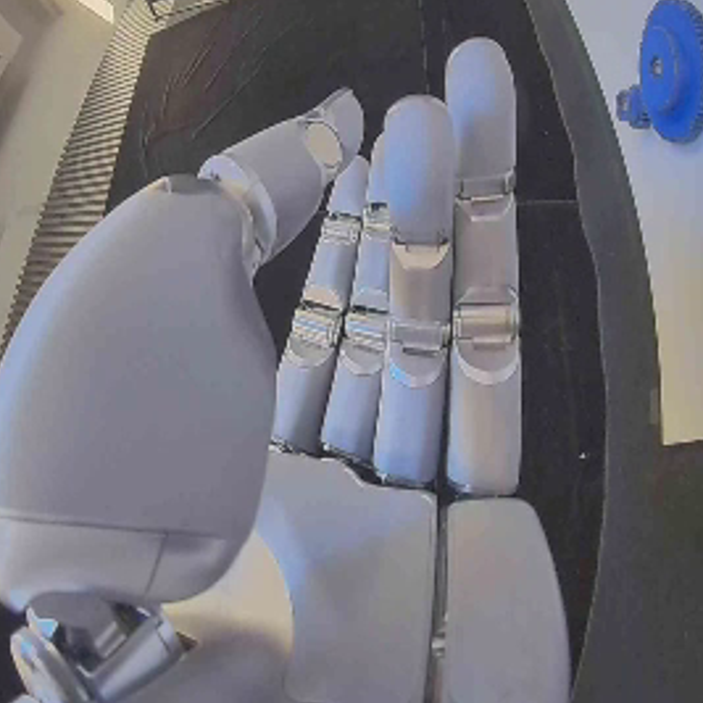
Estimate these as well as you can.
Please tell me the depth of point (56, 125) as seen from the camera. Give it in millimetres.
About 1146 millimetres from the camera.

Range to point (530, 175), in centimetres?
Looks like 76.1 centimetres.

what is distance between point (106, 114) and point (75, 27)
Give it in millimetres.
Around 954 millimetres, point to point.

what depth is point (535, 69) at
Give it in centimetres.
It's roughly 78.2 centimetres from the lens.

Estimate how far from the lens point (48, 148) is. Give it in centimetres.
112.3 centimetres, roughly.

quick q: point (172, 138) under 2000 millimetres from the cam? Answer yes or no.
Yes.

